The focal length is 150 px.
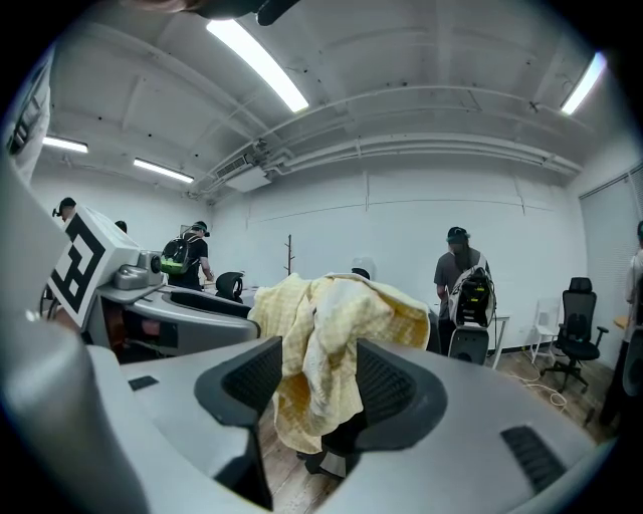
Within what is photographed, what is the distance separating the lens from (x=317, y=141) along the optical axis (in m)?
2.199

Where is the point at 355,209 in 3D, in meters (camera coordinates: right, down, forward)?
(0.482, -0.734, 2.167)

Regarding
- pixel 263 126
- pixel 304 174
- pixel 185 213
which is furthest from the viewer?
pixel 185 213

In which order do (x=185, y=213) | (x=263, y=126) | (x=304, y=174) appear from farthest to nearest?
(x=185, y=213) → (x=304, y=174) → (x=263, y=126)

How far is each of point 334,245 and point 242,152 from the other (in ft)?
7.806

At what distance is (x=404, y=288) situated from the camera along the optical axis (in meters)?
1.852

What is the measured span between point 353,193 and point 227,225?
10.121 ft

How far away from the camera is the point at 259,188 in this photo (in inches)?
117.82

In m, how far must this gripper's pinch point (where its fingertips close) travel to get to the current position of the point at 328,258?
2.195

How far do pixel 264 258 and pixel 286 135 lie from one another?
2.244m

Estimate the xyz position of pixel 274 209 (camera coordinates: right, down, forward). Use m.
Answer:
(-0.921, -0.952, 2.773)

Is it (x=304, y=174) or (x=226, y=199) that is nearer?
(x=304, y=174)

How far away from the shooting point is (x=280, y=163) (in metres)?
2.063

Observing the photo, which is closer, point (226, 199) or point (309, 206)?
point (309, 206)

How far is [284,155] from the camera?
2.044 meters

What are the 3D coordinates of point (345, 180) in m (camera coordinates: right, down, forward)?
(0.358, -1.253, 2.248)

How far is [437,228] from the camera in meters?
1.700

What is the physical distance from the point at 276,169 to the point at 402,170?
75.61 inches

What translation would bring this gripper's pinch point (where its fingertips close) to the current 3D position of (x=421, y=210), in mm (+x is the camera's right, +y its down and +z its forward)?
(1343, -709, 1687)

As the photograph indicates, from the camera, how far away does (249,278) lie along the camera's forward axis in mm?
2953

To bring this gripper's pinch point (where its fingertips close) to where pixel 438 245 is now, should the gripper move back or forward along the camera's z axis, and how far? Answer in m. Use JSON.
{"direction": "forward", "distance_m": 1.584}

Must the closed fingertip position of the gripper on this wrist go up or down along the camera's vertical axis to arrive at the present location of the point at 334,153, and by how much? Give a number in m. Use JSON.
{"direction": "up", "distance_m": 1.528}

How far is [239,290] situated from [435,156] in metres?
2.925

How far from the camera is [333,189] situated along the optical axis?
7.626 feet

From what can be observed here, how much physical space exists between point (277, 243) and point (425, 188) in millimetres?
2530

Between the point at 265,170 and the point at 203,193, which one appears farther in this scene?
the point at 203,193

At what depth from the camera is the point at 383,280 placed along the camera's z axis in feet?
6.455
